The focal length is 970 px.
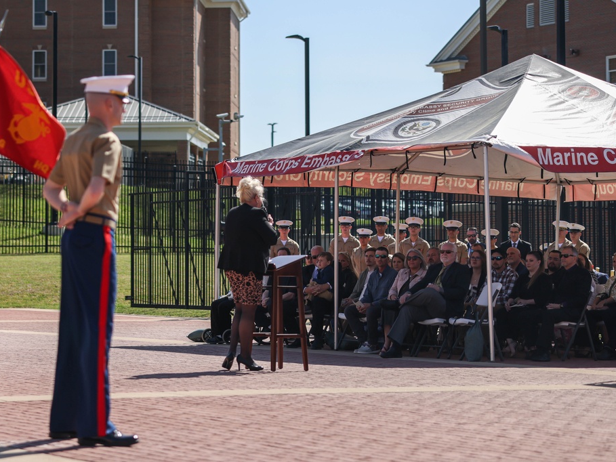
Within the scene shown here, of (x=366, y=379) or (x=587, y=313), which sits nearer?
(x=366, y=379)

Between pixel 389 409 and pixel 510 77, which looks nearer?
pixel 389 409

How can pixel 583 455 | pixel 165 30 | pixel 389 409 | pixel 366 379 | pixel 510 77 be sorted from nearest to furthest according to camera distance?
pixel 583 455 < pixel 389 409 < pixel 366 379 < pixel 510 77 < pixel 165 30

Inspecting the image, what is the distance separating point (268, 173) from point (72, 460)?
8531mm

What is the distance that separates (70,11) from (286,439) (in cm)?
5770

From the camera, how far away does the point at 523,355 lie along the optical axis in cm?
1313

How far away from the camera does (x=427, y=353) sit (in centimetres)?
1363

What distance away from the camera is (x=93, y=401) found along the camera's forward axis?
589cm

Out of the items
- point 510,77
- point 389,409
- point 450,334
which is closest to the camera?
point 389,409

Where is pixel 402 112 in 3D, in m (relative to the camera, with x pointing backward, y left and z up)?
(-14.59, -1.43, 1.78)

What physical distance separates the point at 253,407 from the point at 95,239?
2.32 meters

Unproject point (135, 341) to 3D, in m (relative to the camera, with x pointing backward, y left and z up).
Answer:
(-14.25, 2.53, -1.62)

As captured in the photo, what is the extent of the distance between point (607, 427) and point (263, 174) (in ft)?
25.0

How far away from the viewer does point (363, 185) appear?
677 inches

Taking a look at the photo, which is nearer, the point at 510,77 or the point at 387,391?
the point at 387,391

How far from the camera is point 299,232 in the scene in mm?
25752

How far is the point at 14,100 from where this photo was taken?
6.35 metres

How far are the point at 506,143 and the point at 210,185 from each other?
473 inches

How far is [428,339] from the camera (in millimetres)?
13606

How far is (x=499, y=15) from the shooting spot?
155ft

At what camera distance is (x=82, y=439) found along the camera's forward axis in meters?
5.95

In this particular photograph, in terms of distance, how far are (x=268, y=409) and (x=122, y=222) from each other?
2698 cm

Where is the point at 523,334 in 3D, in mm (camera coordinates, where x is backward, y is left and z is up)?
(-12880, -2866, -1374)
